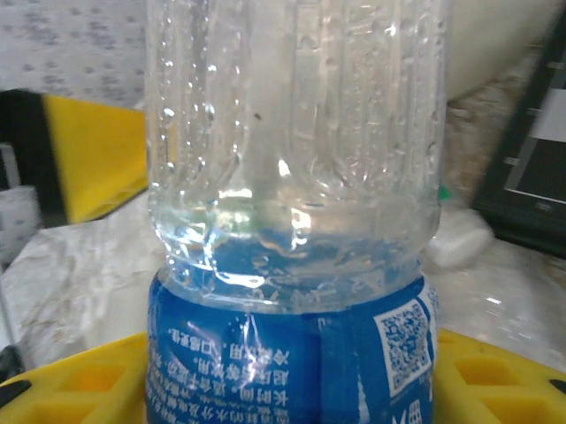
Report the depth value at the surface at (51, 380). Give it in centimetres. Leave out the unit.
6.5
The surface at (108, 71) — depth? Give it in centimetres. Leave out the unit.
60.7
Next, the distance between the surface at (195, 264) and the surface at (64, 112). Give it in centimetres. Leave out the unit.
12.8
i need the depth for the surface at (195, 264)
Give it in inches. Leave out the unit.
2.5
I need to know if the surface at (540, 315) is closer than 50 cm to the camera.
Yes.
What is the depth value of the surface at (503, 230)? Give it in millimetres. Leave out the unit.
230
